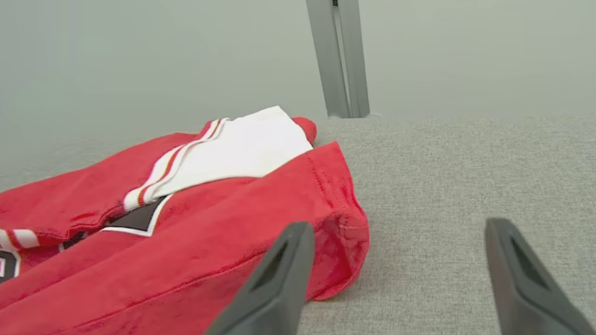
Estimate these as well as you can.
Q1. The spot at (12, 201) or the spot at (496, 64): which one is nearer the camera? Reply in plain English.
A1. The spot at (12, 201) is closer to the camera.

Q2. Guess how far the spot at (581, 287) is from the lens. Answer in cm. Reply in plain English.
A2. Estimated at 19.2 cm.

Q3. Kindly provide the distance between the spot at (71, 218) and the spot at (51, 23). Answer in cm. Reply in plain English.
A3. I get 63.5 cm.

